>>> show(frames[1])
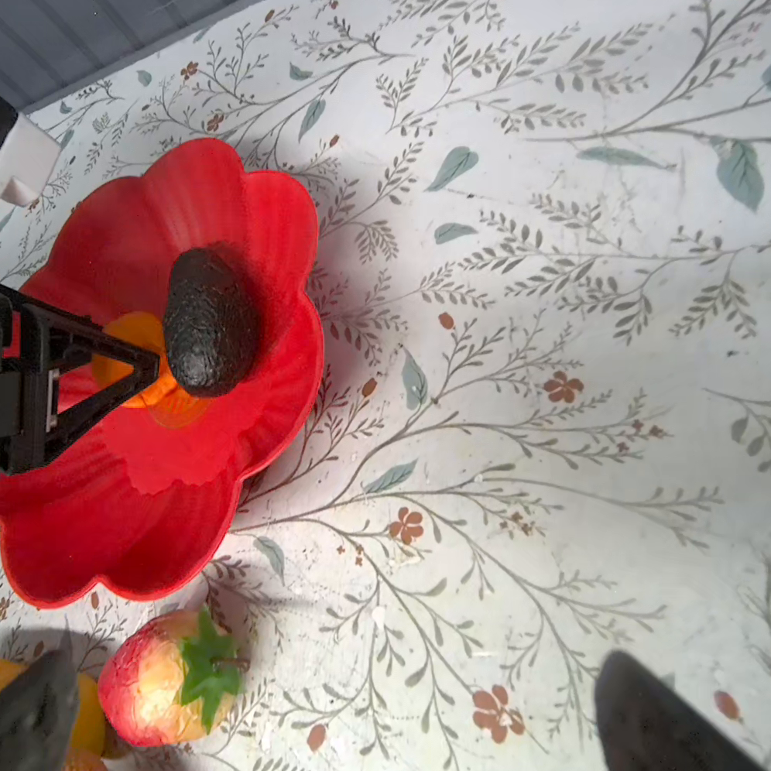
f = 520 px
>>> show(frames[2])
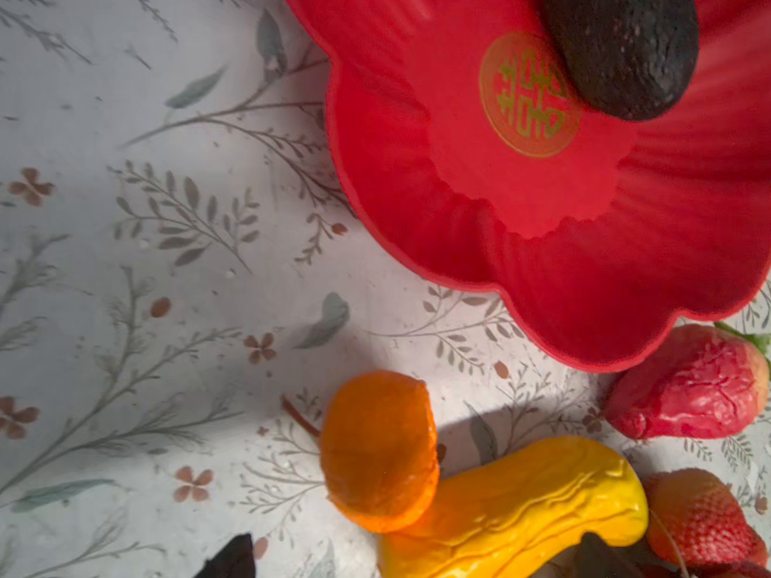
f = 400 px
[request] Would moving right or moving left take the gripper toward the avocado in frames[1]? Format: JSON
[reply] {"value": "left"}
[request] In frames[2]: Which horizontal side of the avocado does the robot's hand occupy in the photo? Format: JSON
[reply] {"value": "left"}
